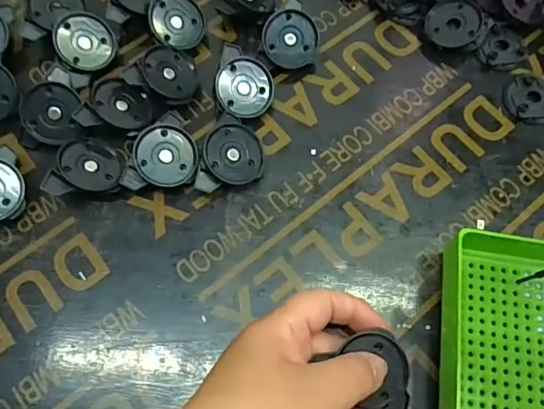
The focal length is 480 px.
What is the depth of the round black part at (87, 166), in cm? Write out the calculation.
Edge pixels: (43, 178), (122, 170)
Physical size ≈ 5.4 cm
Apparent size = √((122 - 43)² + (178 - 170)²) = 79 px
Distance = focal length × physical size / apparent size = 480 × 5.4 / 79 = 32.8 cm
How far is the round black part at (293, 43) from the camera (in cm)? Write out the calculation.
Edge pixels: (290, 9), (290, 69)
Physical size ≈ 4.7 cm
Apparent size = 69 - 9 = 60 px
Distance = focal length × physical size / apparent size = 480 × 4.7 / 60 = 37.6 cm
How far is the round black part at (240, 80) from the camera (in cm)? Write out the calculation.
Edge pixels: (238, 46), (238, 118)
Physical size ≈ 5.2 cm
Apparent size = 118 - 46 = 72 px
Distance = focal length × physical size / apparent size = 480 × 5.2 / 72 = 34.7 cm
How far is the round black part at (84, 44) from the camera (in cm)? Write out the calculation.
Edge pixels: (52, 42), (116, 42)
Physical size ≈ 4.8 cm
Apparent size = 116 - 52 = 64 px
Distance = focal length × physical size / apparent size = 480 × 4.8 / 64 = 36.0 cm
